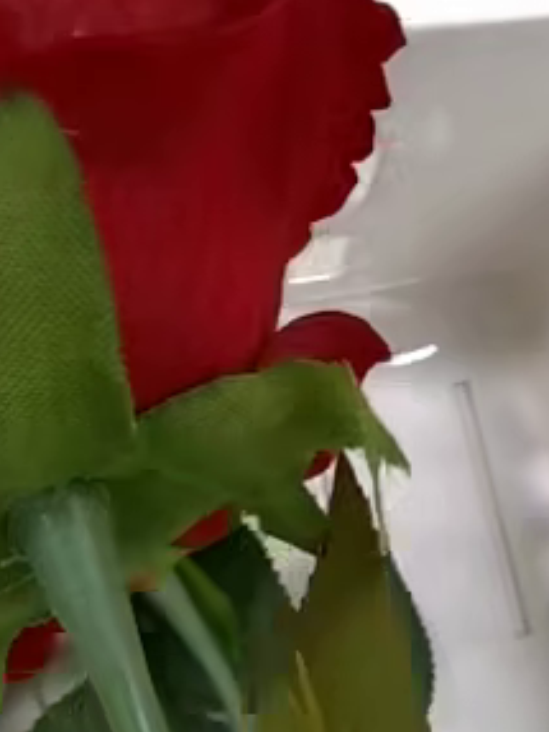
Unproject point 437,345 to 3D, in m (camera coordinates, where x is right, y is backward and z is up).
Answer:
(0.048, -0.293, 0.006)

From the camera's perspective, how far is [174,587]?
240 millimetres

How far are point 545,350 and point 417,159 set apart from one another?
0.090 m

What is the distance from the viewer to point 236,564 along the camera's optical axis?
0.247 meters

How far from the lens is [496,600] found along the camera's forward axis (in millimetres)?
273

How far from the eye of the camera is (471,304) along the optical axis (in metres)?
0.293

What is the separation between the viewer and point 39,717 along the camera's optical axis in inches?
9.00

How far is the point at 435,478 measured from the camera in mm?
282

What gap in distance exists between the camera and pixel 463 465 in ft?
0.930

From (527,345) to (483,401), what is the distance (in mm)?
21

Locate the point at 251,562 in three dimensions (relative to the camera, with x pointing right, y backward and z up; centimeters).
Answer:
(-0.6, -24.7, -4.9)

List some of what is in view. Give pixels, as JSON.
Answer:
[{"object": "red rose", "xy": [42, 182]}]

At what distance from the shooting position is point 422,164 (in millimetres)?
228
